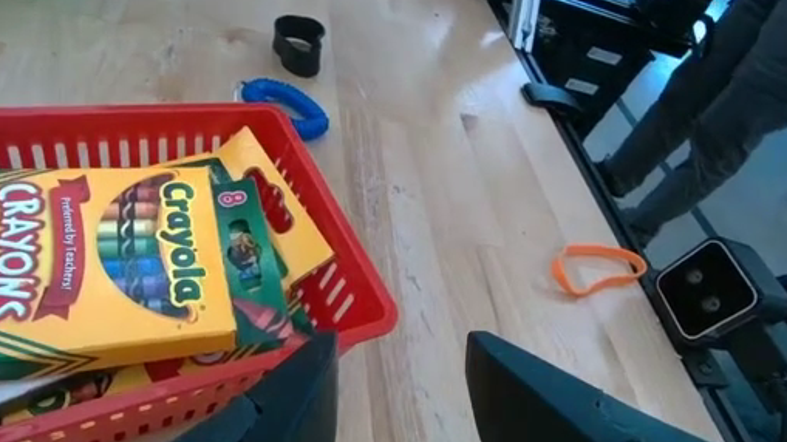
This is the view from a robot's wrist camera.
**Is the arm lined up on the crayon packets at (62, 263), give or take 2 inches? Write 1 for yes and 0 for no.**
0

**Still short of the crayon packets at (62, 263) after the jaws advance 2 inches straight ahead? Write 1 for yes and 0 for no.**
0

